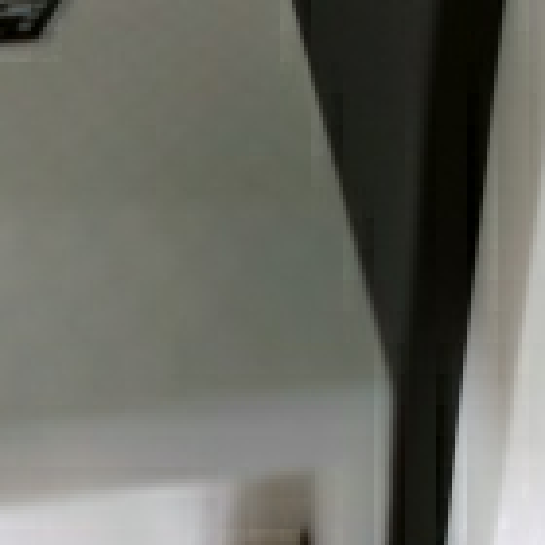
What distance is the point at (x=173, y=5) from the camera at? 12.6 cm
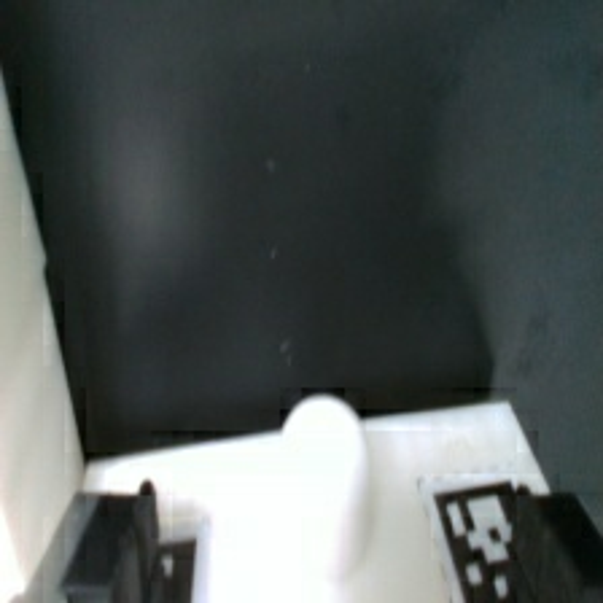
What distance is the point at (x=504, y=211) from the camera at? 11.0 cm
